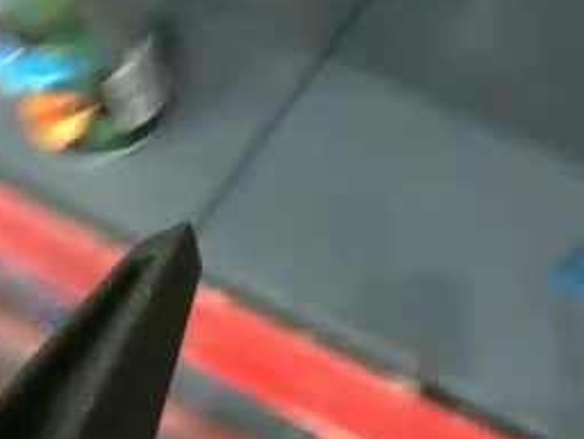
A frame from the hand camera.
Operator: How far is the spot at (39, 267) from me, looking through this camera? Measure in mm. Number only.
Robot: 343
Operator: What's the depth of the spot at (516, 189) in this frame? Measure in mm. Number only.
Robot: 307
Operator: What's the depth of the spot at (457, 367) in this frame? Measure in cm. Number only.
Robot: 27
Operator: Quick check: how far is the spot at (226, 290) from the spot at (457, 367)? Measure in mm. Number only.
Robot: 96
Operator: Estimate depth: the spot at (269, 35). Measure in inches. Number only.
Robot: 14
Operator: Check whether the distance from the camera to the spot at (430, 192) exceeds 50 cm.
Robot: no
